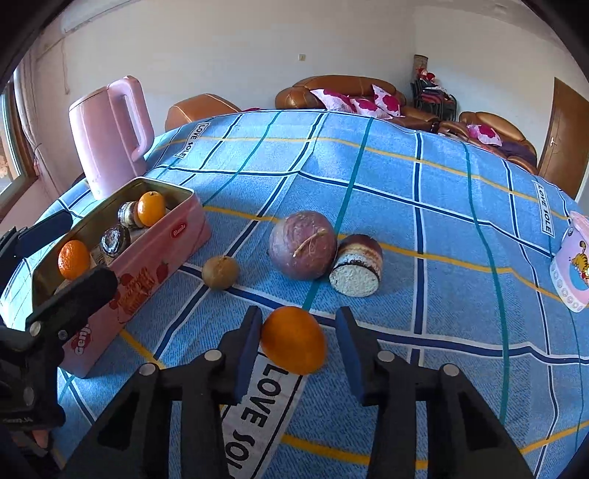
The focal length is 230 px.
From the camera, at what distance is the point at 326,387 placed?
0.110 m

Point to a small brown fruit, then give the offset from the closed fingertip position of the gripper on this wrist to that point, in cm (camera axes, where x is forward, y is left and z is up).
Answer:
(221,272), offset (2.2, 5.4, 2.3)

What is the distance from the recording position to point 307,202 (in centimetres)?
22.3

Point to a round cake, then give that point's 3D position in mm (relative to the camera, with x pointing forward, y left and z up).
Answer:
(355, 271), at (136, -36, -11)

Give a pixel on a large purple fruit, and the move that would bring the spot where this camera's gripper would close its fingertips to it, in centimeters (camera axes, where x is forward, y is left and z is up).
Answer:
[302,251], offset (0.5, -0.2, 3.8)

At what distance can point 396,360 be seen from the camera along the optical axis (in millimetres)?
71

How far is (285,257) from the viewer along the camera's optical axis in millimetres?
139

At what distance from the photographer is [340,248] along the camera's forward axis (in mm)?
151

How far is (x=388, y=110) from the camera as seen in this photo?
218.2 cm

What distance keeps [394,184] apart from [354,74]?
3.187 meters

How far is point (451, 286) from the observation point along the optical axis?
5.72 inches

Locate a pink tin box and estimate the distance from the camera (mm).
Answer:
(147,265), 148 mm

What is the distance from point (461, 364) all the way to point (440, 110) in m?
3.817

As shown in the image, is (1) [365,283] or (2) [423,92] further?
(2) [423,92]

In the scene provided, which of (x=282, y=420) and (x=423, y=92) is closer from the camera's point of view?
(x=282, y=420)

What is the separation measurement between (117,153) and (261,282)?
0.385 m

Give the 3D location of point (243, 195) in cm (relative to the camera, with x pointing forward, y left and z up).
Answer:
(25.1, 6.2, 6.8)

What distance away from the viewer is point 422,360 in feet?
0.367

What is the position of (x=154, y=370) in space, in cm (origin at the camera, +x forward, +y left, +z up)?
(6.2, 5.2, -4.2)

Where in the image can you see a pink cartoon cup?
(572,265)

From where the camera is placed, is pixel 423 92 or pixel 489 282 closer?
pixel 489 282

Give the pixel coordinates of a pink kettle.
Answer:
(110, 136)

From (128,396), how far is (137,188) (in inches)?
11.06
